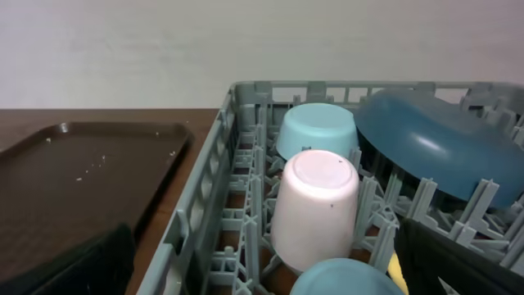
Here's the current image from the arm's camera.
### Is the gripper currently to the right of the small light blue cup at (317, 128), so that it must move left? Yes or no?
no

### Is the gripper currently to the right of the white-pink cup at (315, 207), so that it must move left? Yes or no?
no

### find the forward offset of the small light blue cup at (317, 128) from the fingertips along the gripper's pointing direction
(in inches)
~9.1 inches

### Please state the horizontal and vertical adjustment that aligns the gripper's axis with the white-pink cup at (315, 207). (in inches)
1.5 inches right / 1.8 inches down

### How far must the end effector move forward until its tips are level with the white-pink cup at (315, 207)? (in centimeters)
~7.9 centimeters

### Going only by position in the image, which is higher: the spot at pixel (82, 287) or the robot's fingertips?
the robot's fingertips

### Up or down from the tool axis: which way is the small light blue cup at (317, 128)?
down

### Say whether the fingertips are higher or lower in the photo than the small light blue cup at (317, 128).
lower

